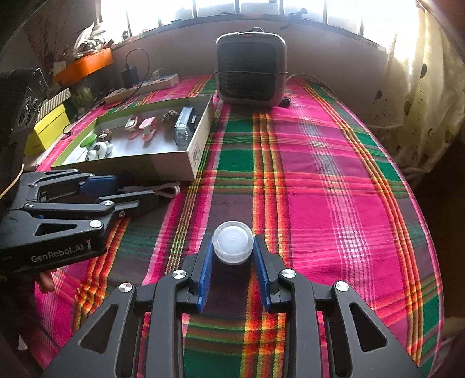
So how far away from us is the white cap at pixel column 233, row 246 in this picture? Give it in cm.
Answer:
The white cap at pixel column 233, row 246 sits 11.1 cm from the camera.
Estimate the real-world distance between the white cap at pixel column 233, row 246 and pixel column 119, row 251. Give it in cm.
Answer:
The segment joining the white cap at pixel column 233, row 246 and pixel column 119, row 251 has a length of 9.9 cm.
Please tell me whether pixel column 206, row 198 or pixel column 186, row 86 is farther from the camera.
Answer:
Between pixel column 206, row 198 and pixel column 186, row 86, the object deeper in the scene is pixel column 186, row 86.
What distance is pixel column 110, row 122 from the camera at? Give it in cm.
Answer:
Pixel column 110, row 122 sits 26.3 cm from the camera.
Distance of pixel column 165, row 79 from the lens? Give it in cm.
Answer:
Pixel column 165, row 79 is at a depth of 40.7 cm.
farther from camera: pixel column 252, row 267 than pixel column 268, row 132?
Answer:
Nope
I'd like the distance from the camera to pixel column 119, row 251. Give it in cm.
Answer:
In this image, the depth of pixel column 119, row 251 is roughly 12.6 cm.
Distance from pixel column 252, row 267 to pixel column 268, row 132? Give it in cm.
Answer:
Going straight from pixel column 268, row 132 to pixel column 252, row 267 covers 17.5 cm.
